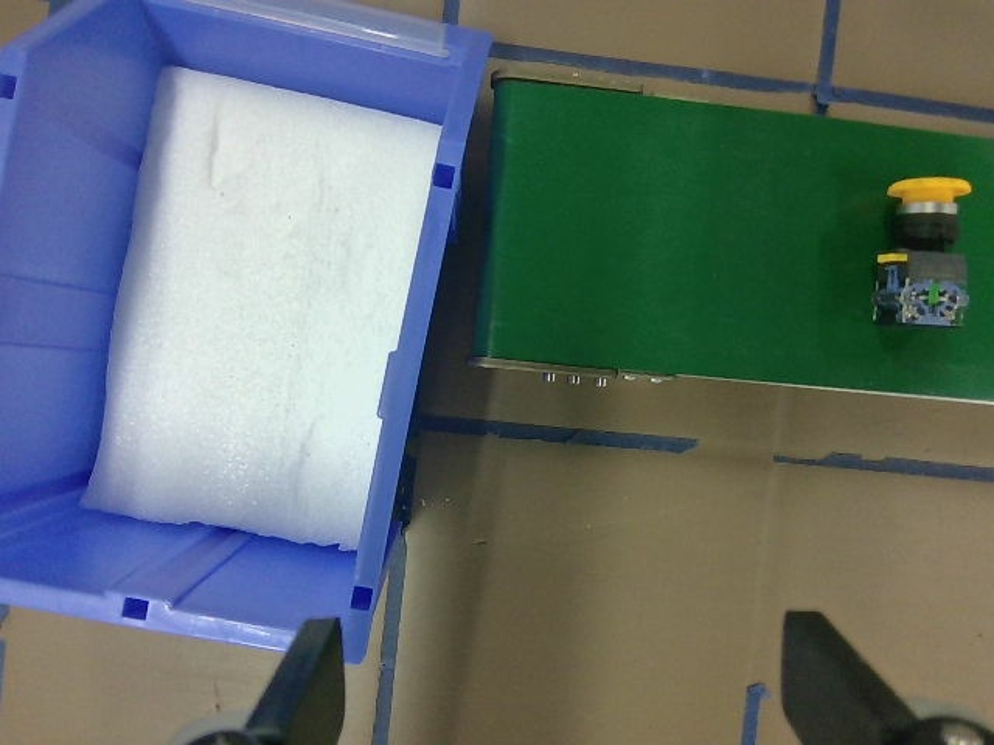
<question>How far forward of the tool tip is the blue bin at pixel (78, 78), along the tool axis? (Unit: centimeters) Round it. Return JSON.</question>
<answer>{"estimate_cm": 20}</answer>
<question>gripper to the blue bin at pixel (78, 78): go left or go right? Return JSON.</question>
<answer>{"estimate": "left"}</answer>
